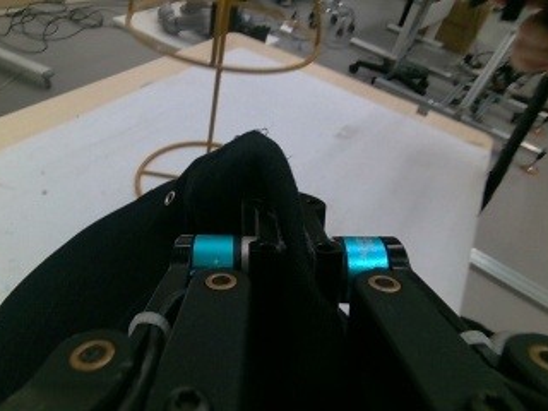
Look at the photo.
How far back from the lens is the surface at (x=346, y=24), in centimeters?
305.6cm

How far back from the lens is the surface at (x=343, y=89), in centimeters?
70.1cm

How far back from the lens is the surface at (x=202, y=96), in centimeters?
57.7cm

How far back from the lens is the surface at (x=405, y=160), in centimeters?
56.3cm

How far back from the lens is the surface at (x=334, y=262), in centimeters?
8.9cm

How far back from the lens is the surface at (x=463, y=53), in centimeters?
320.0cm

